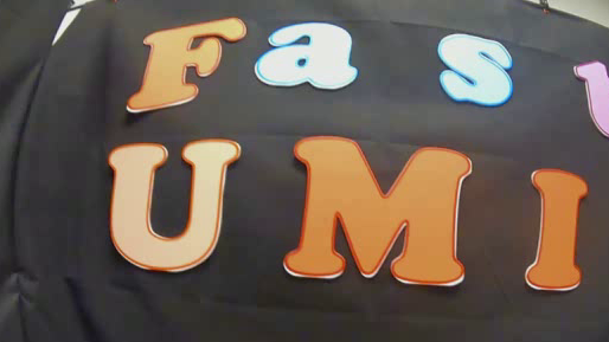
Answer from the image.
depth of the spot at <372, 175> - 75 cm
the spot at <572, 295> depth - 63 cm
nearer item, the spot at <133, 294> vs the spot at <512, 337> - the spot at <512, 337>
